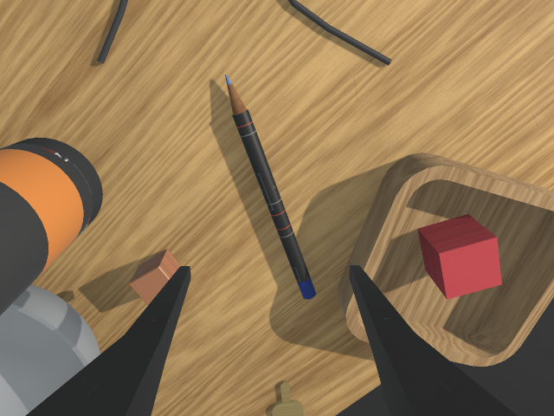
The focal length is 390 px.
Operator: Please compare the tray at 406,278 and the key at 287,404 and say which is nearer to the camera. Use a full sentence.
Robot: Between the tray at 406,278 and the key at 287,404, the one more in the foreground is the tray.
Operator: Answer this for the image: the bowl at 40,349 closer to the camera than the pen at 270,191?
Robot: No
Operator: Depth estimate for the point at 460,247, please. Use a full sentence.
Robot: Relative to the camera, the point at 460,247 sits at a depth of 21.3 centimeters.
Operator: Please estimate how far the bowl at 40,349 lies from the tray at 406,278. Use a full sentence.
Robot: Between the bowl at 40,349 and the tray at 406,278, the distance is 25.4 centimeters.
